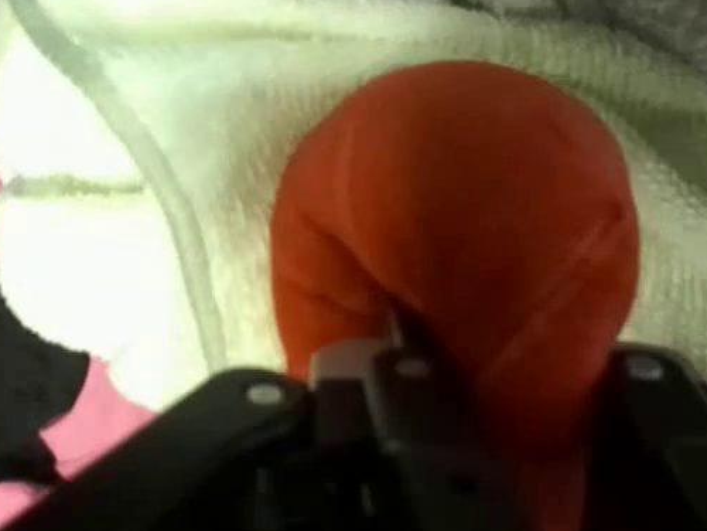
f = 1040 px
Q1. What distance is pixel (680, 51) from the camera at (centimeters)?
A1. 18.2 centimeters

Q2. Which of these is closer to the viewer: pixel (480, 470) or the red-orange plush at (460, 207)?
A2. pixel (480, 470)

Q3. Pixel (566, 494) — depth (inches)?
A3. 5.3 inches

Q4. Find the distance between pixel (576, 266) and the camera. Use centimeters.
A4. 13.4 centimeters

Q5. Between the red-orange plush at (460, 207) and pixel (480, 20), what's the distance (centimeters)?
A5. 5.2 centimeters

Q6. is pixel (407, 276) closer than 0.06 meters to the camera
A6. no

